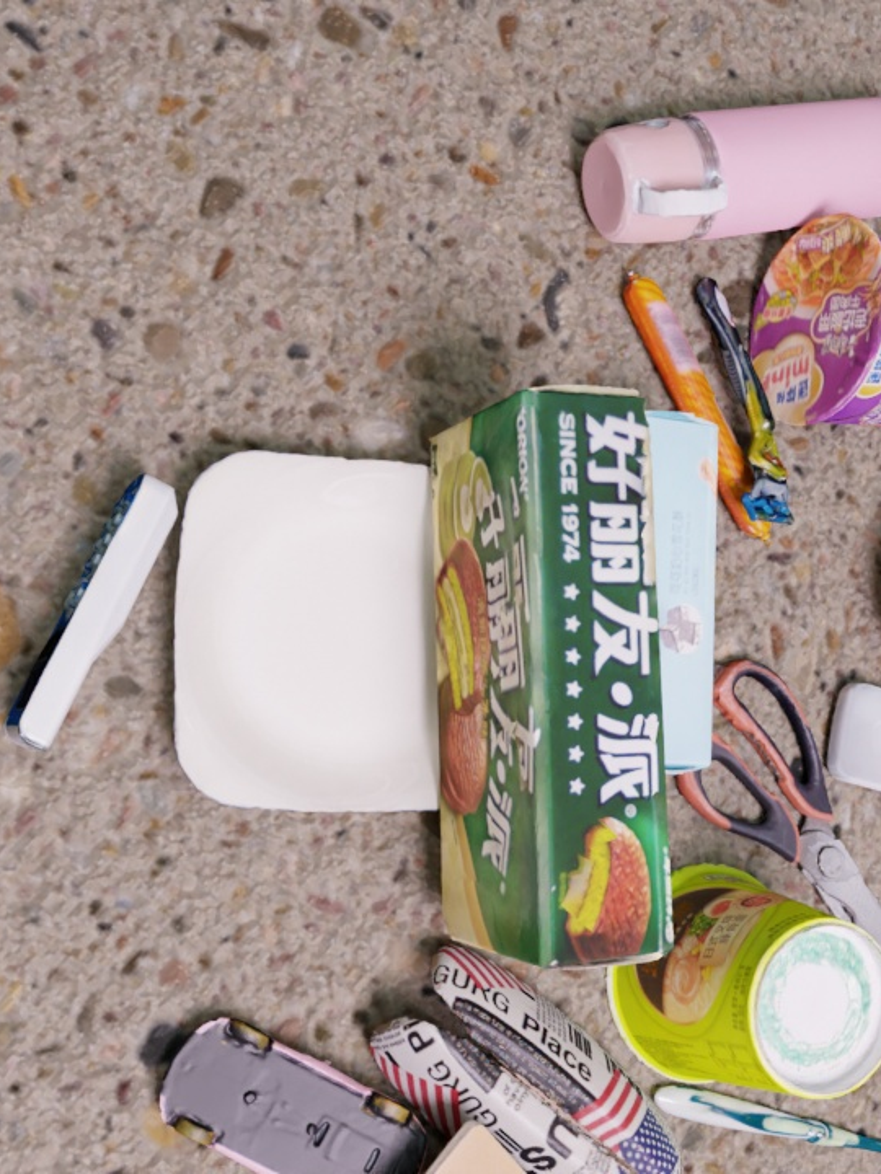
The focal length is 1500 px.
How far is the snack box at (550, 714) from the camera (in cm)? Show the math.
Edges: (543, 387), (557, 967)
Physical span ≈ 25.6 cm
Span in pixels = √((557 - 543)² + (967 - 387)²) = 580 px
Depth = focal length × physical span / span in pixels = 1500 × 25.6 / 580 = 66.2 cm
